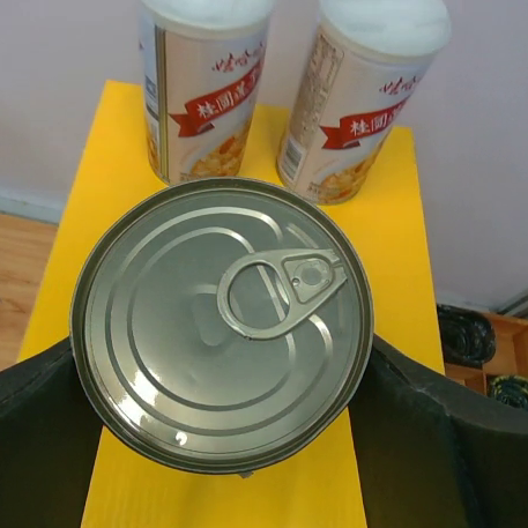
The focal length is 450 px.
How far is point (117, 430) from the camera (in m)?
0.10
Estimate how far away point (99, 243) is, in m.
0.11
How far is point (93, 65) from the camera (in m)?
0.45
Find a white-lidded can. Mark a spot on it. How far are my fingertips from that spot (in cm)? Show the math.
Where the fingertips would meet: pixel (228, 331), depth ≈ 14.9 cm
White-lidded can: pixel (203, 44), depth ≈ 20.0 cm
Ahead = object depth − fingertip depth = 20.0 − 14.9 = 5.1 cm
Right of the fingertips ≈ -1.3 cm
Down from the fingertips ≈ -12.1 cm
Total distance = √(ahead² + right² + down²) = √(5.1² + (-1.3)² + (-12.1)²) = 13.2 cm
